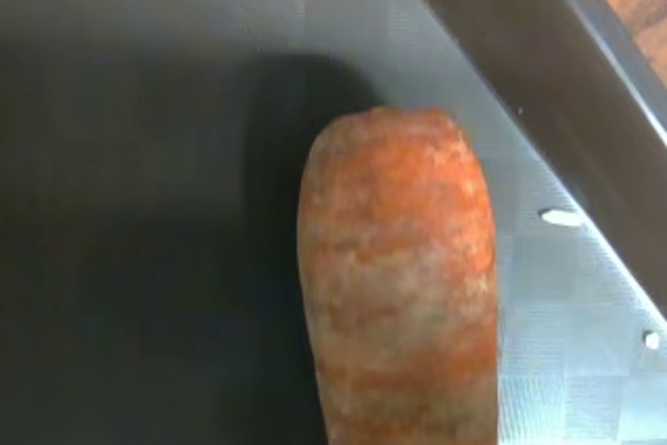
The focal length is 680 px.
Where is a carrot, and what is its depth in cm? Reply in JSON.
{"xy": [394, 201], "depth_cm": 8.4}
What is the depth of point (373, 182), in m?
0.084
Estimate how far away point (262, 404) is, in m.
0.112
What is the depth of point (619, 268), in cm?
11.8
